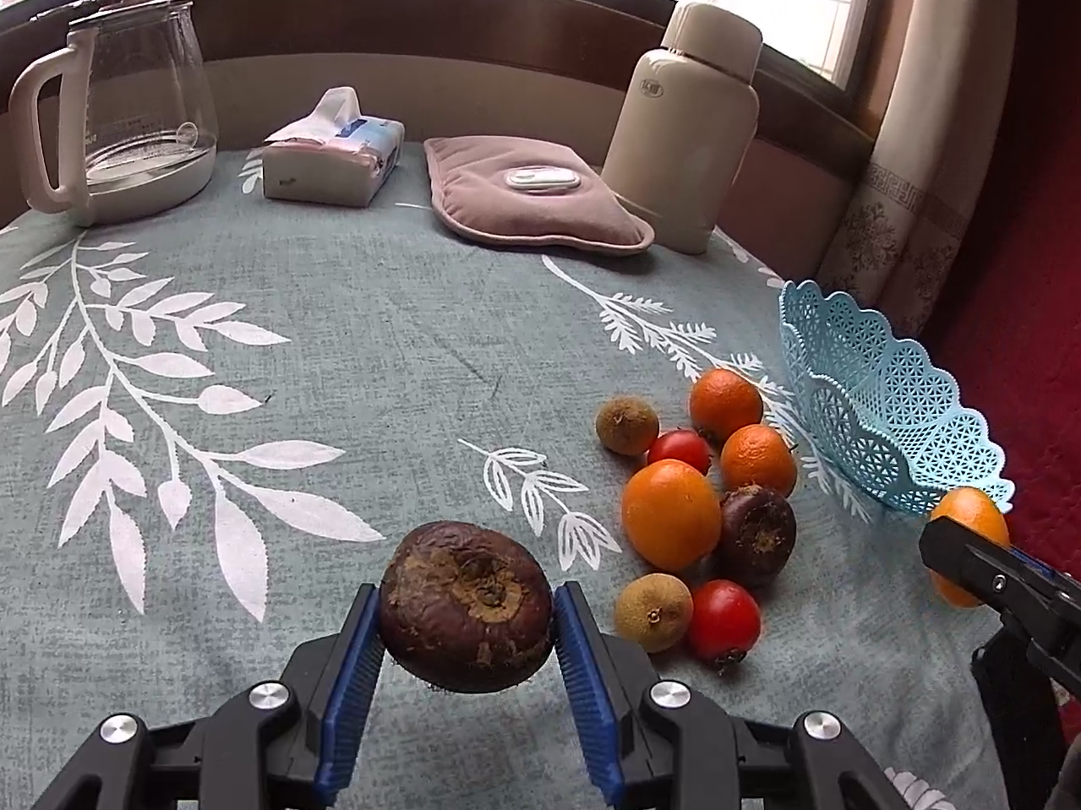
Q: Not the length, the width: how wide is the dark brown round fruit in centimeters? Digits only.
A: 3.8
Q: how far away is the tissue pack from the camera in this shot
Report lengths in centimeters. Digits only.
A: 33.5
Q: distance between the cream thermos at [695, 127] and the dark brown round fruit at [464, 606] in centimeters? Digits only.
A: 44.8
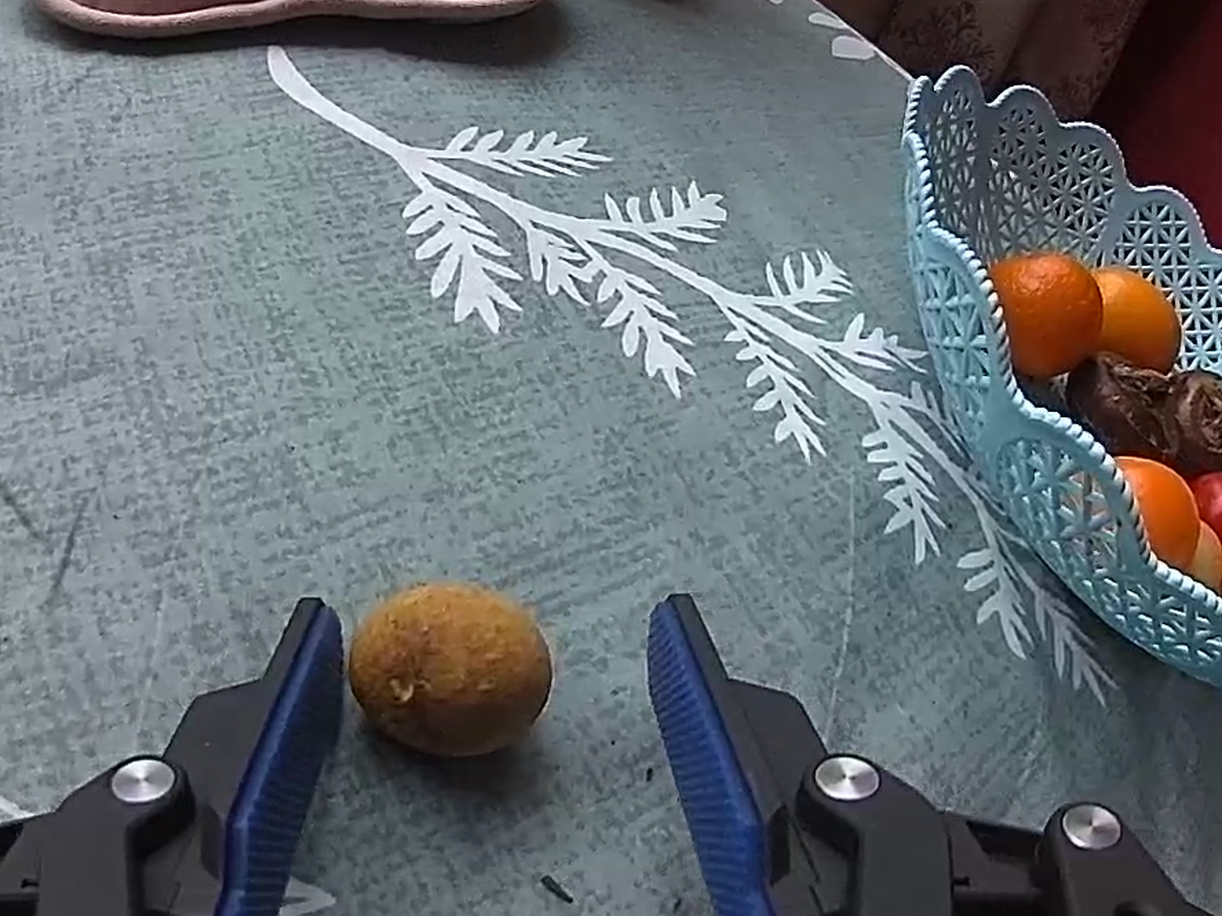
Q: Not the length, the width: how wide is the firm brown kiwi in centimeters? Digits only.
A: 2.8
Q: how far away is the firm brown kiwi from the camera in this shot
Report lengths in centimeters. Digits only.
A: 10.8
